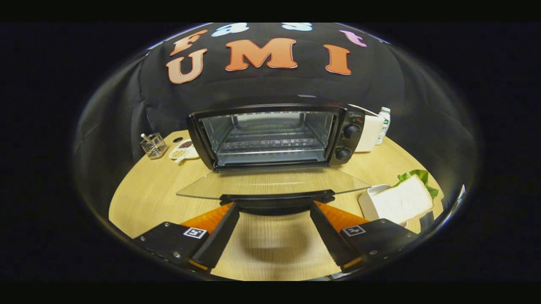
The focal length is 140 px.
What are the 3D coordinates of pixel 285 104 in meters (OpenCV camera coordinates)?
(0.021, -0.103, 0.233)

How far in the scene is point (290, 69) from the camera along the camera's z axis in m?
0.525

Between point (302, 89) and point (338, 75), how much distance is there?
8.81 inches

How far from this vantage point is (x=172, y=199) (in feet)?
0.840

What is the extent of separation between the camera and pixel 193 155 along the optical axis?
0.424 meters

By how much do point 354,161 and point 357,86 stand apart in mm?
531

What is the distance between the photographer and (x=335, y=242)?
0.068 metres

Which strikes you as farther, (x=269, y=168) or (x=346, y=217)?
(x=269, y=168)

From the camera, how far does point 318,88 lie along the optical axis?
0.584 m

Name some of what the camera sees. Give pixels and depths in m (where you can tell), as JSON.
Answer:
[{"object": "white box", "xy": [369, 133], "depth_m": 0.360}, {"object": "black toaster oven", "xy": [270, 135]}, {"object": "white plate", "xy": [369, 200], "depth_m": 0.202}, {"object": "small wire basket", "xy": [153, 145]}, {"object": "white bottle", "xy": [383, 124]}, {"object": "wooden table", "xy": [143, 198]}]

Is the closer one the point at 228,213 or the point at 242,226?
the point at 228,213

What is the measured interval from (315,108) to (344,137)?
101 millimetres

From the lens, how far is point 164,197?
260 millimetres

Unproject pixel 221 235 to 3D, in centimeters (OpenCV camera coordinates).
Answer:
(-4.3, 7.6, 8.5)

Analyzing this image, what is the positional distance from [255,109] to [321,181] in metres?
0.245

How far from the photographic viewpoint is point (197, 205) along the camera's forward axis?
0.832ft

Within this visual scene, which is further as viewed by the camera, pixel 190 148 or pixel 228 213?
pixel 190 148

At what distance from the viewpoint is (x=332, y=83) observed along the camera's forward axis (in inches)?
22.06
